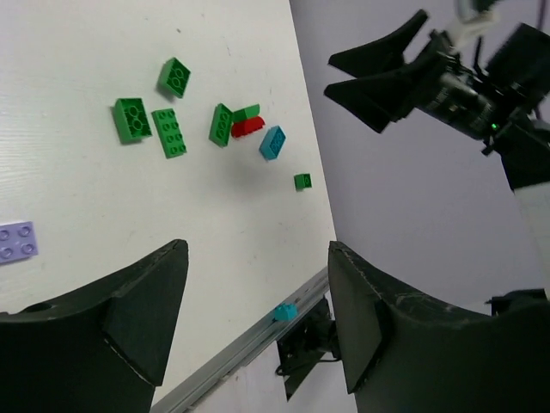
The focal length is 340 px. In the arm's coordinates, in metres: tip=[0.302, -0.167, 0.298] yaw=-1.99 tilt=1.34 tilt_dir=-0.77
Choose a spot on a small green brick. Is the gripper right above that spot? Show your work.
Small green brick: at (220, 128)
Spot straight below the gripper: (15, 274)
Offset right in the picture ≈ 0.233 m
Offset up in the picture ≈ 0.245 m
Picture right, in the arm's axes = (cos(yaw), sin(yaw)) = (cos(-1.99), sin(-1.99)) = (-0.407, -0.913)
Picture up, in the arm's axes = (-sin(yaw), cos(yaw)) = (0.913, -0.407)
Move = offset right × picture right + offset up × picture up = 0.233 × (-0.407, -0.913) + 0.245 × (0.913, -0.407) = (0.129, -0.312) m
New position = tip + move = (0.302, -0.167) + (0.129, -0.312) = (0.431, -0.479) m
Length of the move = √(0.129² + (-0.312)²) = 0.338 m
Lined up (within 0.02 m)? 0.338 ≥ 0.02, so no
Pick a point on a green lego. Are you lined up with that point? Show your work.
Green lego: at (174, 73)
Spot straight below the gripper: (15, 274)
Offset right in the picture ≈ 0.127 m
Offset up in the picture ≈ 0.278 m
Picture right, in the arm's axes = (cos(yaw), sin(yaw)) = (cos(-1.99), sin(-1.99)) = (-0.407, -0.913)
Picture up, in the arm's axes = (-sin(yaw), cos(yaw)) = (0.913, -0.407)
Move = offset right × picture right + offset up × picture up = 0.127 × (-0.407, -0.913) + 0.278 × (0.913, -0.407) = (0.202, -0.229) m
New position = tip + move = (0.302, -0.167) + (0.202, -0.229) = (0.504, -0.396) m
Length of the move = √(0.202² + (-0.229)²) = 0.305 m
Lined up (within 0.02 m)? 0.305 ≥ 0.02, so no
